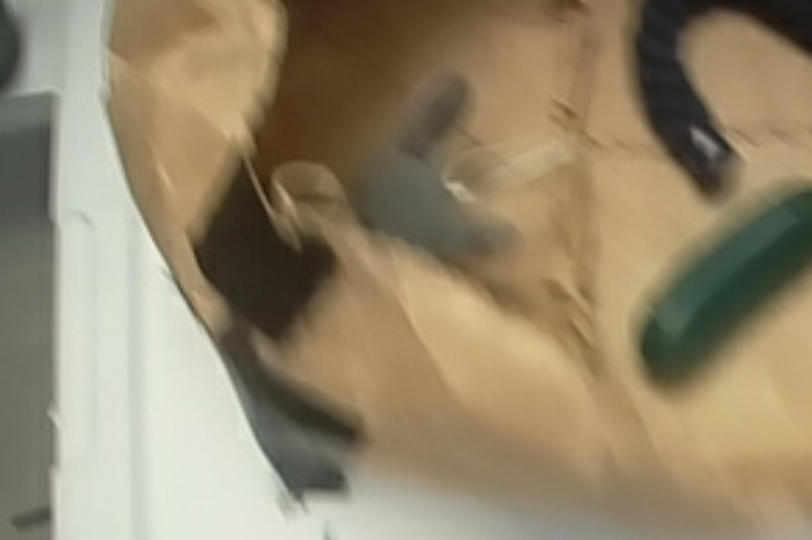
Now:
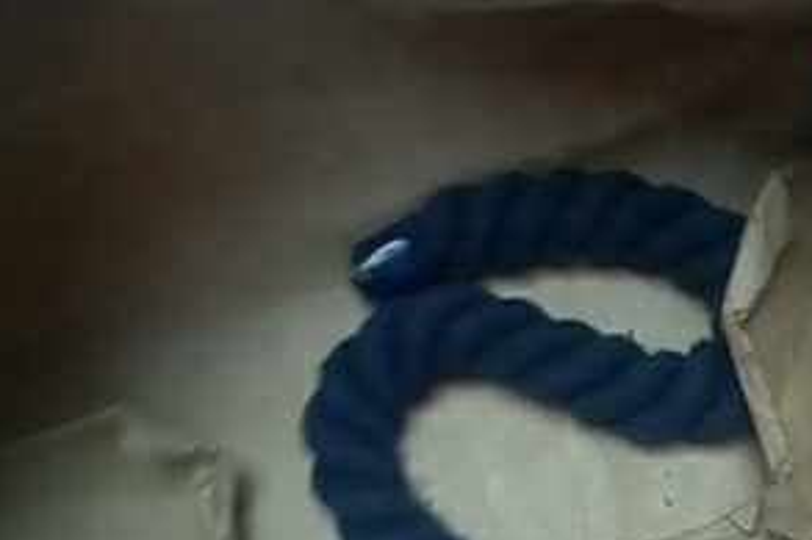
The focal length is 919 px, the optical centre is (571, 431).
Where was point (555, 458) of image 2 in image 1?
[781, 65]
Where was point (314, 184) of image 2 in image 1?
out of view
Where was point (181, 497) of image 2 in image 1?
[553, 31]
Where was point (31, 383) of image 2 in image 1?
out of view
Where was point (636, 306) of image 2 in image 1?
out of view
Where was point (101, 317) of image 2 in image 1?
out of view
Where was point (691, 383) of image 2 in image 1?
out of view
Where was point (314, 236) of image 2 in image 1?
out of view
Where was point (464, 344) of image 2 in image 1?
out of view
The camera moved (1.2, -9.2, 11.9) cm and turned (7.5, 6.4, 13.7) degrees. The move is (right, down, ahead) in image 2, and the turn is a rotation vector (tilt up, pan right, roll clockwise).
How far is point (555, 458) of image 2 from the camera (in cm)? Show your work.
Same point in image 1: (781, 65)
Lens distortion: small
With the camera's turn undone = (781, 65) rotated by (-7.5, -6.4, -13.7) degrees = (596, 177)
Shift in y = 177 − 458 = -281 px
Pixels from centre = 177 − 431 = -254 px
Depth = (focal length × move down − pixels from centre × move ahead) ÷ shift = (919 × (-9.2) − (-254) × 11.9) ÷ (-281) = (-8454.8 − (-3022.6)) ÷ (-281) = -5432.2 ÷ (-281) = 19.3 cm
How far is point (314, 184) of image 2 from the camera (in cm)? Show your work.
Same point in image 1: out of view, so can't triangulate
Depth by eye ≈ 18.1 cm
